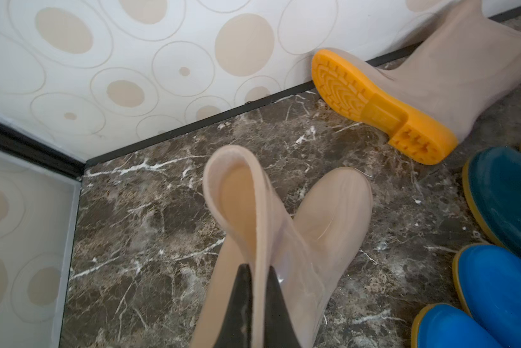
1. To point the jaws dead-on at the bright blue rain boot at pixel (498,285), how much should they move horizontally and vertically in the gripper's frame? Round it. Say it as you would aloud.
right by twenty-six centimetres, then down by twelve centimetres
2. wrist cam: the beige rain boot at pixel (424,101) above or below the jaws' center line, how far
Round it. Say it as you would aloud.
up by two centimetres
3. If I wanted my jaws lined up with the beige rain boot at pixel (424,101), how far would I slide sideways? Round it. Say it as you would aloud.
right by twenty-four centimetres
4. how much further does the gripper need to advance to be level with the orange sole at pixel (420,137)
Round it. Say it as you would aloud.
twenty-one centimetres
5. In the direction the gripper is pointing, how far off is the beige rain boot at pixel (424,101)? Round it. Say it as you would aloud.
twenty-three centimetres
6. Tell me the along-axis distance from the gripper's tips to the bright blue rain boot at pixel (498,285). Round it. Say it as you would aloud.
eight centimetres
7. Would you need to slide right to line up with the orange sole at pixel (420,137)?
yep
